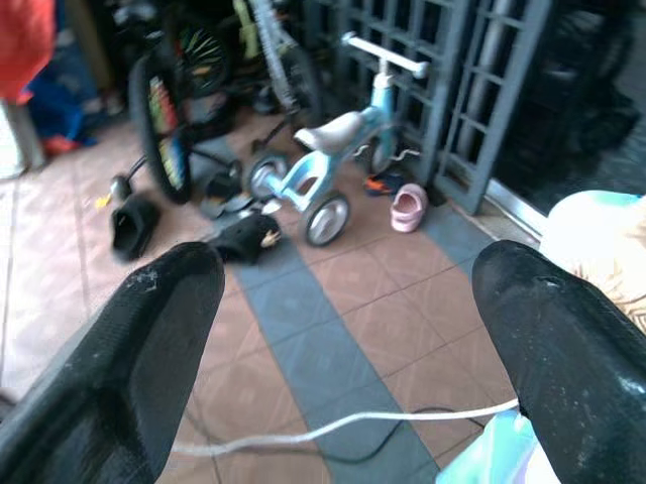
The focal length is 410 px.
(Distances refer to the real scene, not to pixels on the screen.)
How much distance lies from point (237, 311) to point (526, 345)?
1.011m

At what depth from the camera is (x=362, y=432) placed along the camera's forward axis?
848 mm

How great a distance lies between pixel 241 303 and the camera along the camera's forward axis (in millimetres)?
1058

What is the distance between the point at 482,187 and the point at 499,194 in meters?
0.136

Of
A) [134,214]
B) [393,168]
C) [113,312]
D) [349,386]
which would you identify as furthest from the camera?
[393,168]

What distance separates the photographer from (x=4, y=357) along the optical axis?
37.14 inches

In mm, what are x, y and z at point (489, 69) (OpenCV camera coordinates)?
(413, -441, 1044)

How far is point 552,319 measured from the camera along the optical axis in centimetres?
7.1

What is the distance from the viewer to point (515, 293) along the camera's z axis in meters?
0.082

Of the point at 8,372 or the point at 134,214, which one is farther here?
the point at 134,214

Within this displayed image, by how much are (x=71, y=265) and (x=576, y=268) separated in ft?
3.998

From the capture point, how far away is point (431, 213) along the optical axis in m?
1.275

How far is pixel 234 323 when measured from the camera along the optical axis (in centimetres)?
101.7

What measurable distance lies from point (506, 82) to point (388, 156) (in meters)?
0.430

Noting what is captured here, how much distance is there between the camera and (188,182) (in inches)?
51.09

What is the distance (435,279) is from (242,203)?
62.4 cm

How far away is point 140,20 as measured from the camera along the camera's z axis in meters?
1.144

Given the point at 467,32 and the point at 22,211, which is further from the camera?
the point at 22,211

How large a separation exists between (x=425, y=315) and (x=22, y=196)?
51.91 inches

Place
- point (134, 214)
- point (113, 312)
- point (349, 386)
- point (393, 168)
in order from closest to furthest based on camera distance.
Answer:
point (113, 312) → point (349, 386) → point (134, 214) → point (393, 168)

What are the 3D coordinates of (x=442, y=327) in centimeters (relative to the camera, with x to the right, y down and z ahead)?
(28.2, 21.1, 100.6)

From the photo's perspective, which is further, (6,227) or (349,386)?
(6,227)

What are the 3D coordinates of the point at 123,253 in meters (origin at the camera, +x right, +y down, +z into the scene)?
(-0.562, 0.034, 1.126)
